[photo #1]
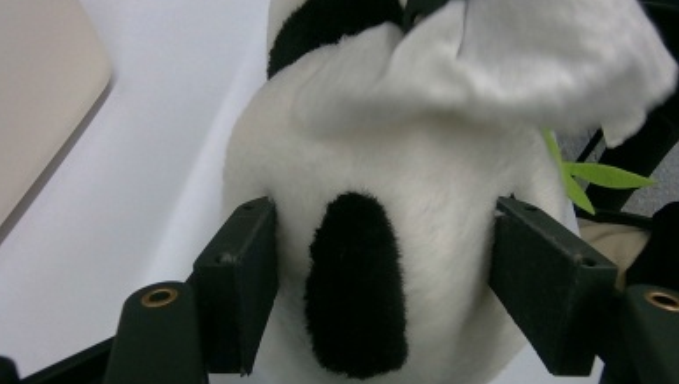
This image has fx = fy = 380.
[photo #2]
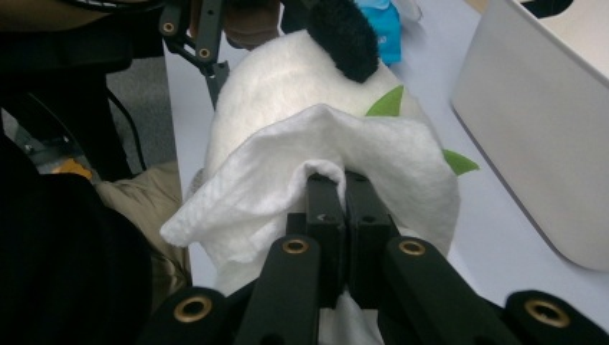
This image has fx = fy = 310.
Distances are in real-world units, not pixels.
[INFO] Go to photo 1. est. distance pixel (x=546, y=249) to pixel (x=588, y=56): 0.034 meters
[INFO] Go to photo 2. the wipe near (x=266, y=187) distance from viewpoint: 0.098 meters
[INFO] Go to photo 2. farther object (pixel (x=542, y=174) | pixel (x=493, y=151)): pixel (x=493, y=151)
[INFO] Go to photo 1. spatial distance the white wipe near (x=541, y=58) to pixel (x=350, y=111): 0.036 meters
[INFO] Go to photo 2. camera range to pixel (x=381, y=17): 0.399 meters
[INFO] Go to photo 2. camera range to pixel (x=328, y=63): 0.138 meters
